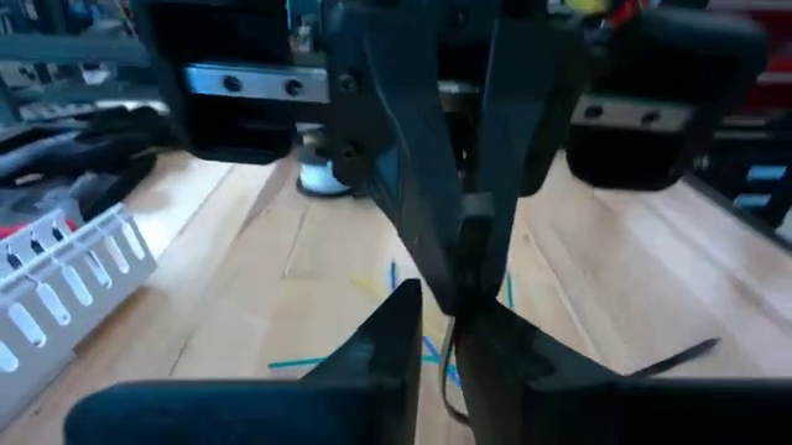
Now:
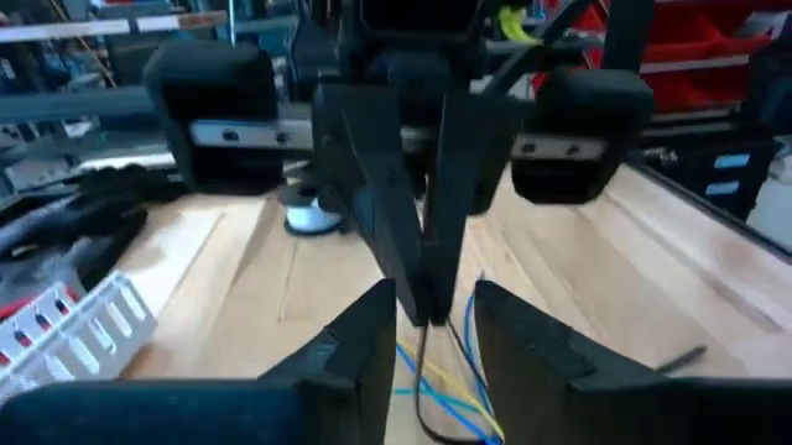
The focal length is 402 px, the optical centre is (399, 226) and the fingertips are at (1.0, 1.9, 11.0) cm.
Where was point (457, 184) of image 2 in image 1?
[511, 131]
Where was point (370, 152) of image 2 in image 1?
[400, 92]
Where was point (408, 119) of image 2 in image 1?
[447, 71]
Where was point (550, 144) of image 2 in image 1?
[621, 108]
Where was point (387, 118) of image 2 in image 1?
[423, 49]
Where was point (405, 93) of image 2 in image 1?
[445, 27]
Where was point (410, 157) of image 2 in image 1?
[450, 115]
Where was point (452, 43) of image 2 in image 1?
out of view
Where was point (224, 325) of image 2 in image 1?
[227, 276]
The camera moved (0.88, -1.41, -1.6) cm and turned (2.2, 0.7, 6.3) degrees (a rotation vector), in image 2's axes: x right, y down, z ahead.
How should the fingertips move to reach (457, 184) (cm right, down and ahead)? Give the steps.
In image 1: (511, 131)
Lens distortion: small
With the camera's turn undone = (511, 131) rotated by (-2.2, -0.7, -6.3) degrees = (495, 136)
Disparity in y = 136 - 184 = -48 px
Pixels from centre = 136 - 226 = -90 px
Depth = (focal length × move down - pixels from centre × move ahead) / disparity = (402 × (-1.41) - (-90) × (-1.6)) / (-48) = (-566.82 - 144) / (-48) = -710.82 / (-48) = 14.8 cm
Right of the camera = (x - centre x) × depth / focal length = (457 - 399) × 14.8 / 402 = 2.1 cm
Down from the camera = (y - centre y) × depth / focal length = (184 - 226) × 14.8 / 402 = -1.5 cm
Offset = (right, down, depth) - fingertips = (2.1, -1.5, 14.8) - (1.0, 1.9, 11.0) = (1.1, -3.4, 3.8) cm
Between the fingers? no
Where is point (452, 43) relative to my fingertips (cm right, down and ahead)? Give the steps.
In image 1: out of view, so can't triangulate
Depth by eye ≈ 15.7 cm
Right of the camera = (x - centre x) × depth / focal length = (452 - 399) × 15.7 / 402 = 2.1 cm
Down from the camera = (y - centre y) × depth / focal length = (43 - 226) × 15.7 / 402 = -7.1 cm
Offset = (right, down, depth) - fingertips = (2.1, -7.1, 15.7) - (1.0, 1.9, 11.0) = (1.1, -9.0, 4.7) cm
Between the fingers? no
